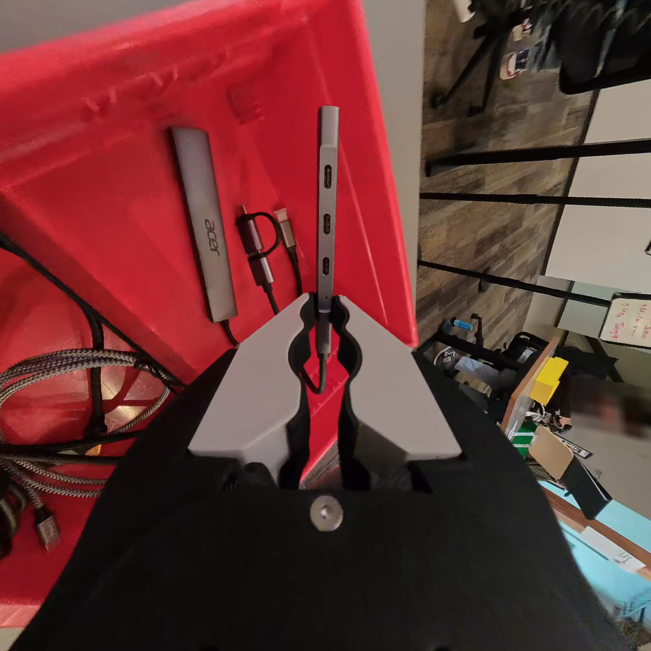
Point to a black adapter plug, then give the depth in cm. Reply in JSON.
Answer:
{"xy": [255, 247], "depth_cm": 20.1}

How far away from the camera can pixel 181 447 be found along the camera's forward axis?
0.211 ft

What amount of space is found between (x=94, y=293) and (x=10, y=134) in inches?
3.78

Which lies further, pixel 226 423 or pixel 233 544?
pixel 226 423

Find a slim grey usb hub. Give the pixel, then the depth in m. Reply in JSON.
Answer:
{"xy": [328, 197], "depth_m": 0.115}

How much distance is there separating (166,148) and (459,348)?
229.9 cm

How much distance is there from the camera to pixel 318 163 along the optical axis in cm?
11.1

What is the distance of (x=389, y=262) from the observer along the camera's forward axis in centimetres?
18.5

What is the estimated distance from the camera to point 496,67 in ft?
4.271

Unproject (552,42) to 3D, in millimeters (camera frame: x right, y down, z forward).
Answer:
(842, -1048, 1012)

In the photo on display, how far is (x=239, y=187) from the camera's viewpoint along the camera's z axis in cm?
19.4

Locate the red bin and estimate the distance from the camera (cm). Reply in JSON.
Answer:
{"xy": [105, 140], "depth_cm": 14.1}

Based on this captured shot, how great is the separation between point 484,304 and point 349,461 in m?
3.145

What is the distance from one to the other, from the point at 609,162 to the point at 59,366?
4436 mm

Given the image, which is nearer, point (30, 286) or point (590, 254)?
point (30, 286)

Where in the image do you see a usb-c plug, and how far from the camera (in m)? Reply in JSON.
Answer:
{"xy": [286, 229], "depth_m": 0.221}

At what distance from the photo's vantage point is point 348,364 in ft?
0.350

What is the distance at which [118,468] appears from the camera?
0.197 feet

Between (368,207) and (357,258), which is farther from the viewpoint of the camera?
(357,258)

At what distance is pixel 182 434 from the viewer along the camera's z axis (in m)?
0.067

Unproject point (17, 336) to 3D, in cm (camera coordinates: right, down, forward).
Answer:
(-16.3, 0.6, 14.5)
